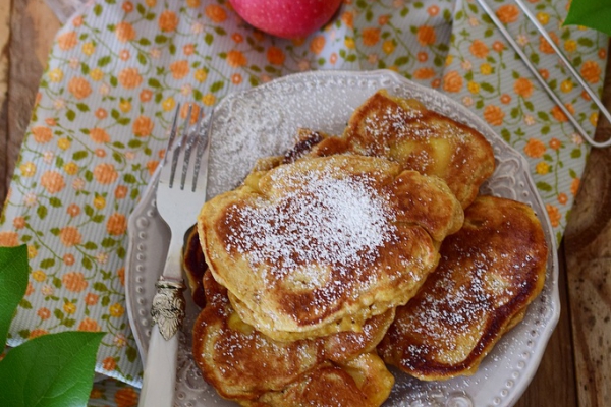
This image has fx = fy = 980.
Measure the width of the golden brown pancake at [326, 240] from the image. Tell me briefly.
=> Approximately 8.0 cm.
Measure the width of the fork tine at [189, 149] from the image. Tell me briefly.
=> Approximately 0.3 cm.
Do you think the golden brown pancake at [326, 240] or the fork tine at [189, 149] is bigger in real life? Tell me briefly.
=> The golden brown pancake comes out bigger.
What distance is there between the golden brown pancake at [326, 240] and the fork tine at [189, 149]? Tell me briefly.
=> Looks like 9.6 cm.
